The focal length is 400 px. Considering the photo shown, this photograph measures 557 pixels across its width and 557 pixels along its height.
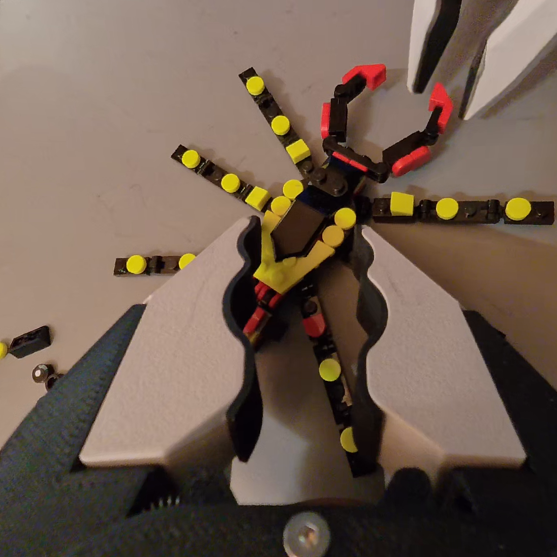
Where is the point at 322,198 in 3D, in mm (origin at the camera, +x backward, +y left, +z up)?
(-147, -17, 30)

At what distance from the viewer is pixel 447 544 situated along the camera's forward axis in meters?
0.049

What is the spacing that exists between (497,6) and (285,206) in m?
0.140

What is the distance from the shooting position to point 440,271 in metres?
0.148

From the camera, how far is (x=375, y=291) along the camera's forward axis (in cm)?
10.0

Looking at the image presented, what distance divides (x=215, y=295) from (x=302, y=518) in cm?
5.7

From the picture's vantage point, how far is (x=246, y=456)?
8.3cm

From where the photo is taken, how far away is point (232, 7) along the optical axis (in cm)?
21.1

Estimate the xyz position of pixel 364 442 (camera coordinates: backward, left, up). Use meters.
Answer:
(-0.078, -0.018, -0.032)

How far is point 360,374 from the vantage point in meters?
0.080

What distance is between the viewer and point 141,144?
0.202 m

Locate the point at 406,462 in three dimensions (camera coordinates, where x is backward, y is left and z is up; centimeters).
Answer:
(-6.9, -2.3, -3.2)

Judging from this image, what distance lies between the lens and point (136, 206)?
0.634 ft

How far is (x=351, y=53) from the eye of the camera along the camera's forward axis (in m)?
0.184
